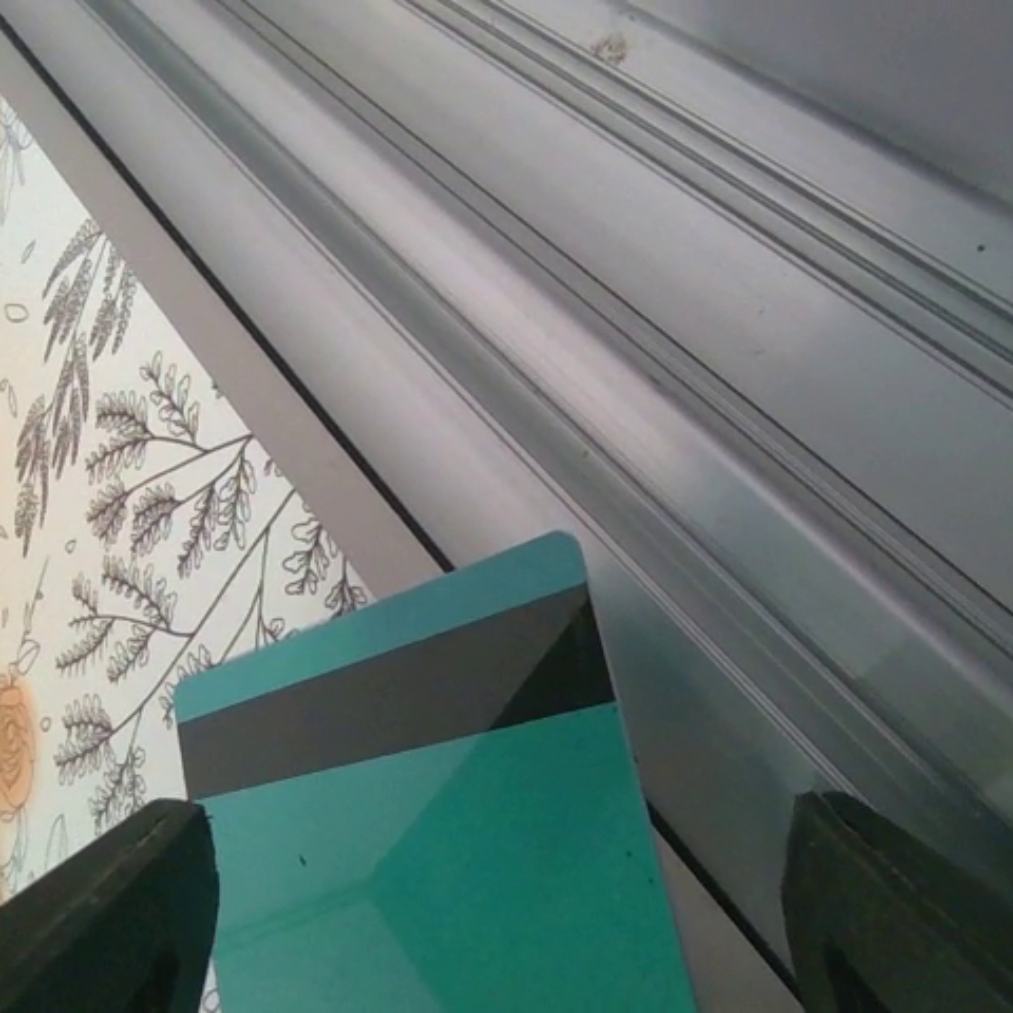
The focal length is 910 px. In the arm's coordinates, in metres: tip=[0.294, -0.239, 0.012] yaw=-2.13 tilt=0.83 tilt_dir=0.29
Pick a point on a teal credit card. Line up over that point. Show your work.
Teal credit card: pixel (410, 771)
Spot straight below the gripper: (535, 828)
Gap right in the image ~ -0.020 m
Gap up in the image ~ 0.003 m
Image right, in the arm's axes = (cos(yaw), sin(yaw)) = (cos(-2.13), sin(-2.13)) = (-0.531, -0.848)
Image up, in the arm's axes = (-sin(yaw), cos(yaw)) = (0.848, -0.531)
Move = gap right * image right + gap up * image up = -0.020 * (-0.531, -0.848) + 0.003 * (0.848, -0.531) = (0.013, 0.015) m
Target = tip + move = (0.294, -0.239) + (0.013, 0.015) = (0.307, -0.224) m
Length of the move = sqrt(0.013**2 + 0.015**2) = 0.01985 m
Lined up before moving (within 0.02 m)? 0.01985 < 0.02, so yes
